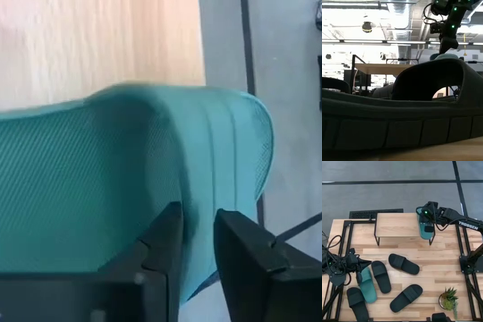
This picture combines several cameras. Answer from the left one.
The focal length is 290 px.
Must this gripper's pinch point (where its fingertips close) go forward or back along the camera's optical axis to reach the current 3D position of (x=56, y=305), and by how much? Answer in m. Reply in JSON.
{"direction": "back", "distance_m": 0.072}

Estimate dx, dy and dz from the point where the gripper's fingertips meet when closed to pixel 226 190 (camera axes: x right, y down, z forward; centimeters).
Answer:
(1.5, -0.6, 1.7)

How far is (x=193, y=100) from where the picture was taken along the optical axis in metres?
0.12

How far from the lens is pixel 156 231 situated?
78 mm

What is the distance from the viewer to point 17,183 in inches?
4.56

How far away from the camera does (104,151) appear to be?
13.3cm

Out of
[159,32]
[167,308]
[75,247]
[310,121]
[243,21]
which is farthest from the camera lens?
[310,121]

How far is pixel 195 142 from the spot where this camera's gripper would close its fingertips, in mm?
26

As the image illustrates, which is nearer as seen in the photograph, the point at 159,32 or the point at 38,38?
the point at 38,38

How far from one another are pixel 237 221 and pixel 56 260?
8.3 centimetres

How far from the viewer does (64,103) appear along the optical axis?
0.447 ft

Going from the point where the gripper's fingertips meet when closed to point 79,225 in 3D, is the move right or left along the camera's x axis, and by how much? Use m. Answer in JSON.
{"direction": "left", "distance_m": 0.050}

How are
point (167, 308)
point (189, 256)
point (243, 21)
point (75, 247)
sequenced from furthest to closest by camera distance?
point (243, 21), point (75, 247), point (189, 256), point (167, 308)

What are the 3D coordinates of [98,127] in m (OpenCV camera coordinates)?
(-0.028, -0.015, 0.131)

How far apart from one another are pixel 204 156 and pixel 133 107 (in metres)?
0.04

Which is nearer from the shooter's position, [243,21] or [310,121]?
[243,21]

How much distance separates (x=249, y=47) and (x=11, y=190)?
1.91 meters

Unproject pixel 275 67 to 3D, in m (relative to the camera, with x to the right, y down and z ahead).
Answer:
(0.777, -0.636, 1.945)

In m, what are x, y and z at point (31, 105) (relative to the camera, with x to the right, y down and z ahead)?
(-0.061, -0.027, 0.139)

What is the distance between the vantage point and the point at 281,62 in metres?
1.99

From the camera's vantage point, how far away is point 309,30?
7.181 ft

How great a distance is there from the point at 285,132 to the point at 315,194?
25.88 inches

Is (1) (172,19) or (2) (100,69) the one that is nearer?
(2) (100,69)

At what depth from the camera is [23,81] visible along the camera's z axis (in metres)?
0.14

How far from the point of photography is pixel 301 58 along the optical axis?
2130 millimetres

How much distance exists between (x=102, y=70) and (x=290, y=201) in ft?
7.16

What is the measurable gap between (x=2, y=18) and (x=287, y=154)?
215.0cm
